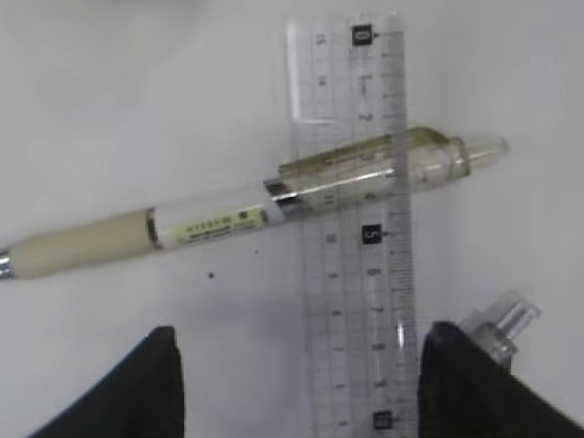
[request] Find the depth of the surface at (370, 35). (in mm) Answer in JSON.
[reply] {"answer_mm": 156}
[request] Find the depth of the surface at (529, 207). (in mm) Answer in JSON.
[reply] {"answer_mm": 159}
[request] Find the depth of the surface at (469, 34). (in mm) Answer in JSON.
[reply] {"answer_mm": 155}
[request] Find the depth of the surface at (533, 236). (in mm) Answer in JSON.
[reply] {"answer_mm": 160}
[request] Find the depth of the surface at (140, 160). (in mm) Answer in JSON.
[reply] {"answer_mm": 162}
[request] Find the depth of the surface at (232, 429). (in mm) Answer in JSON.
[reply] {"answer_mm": 169}
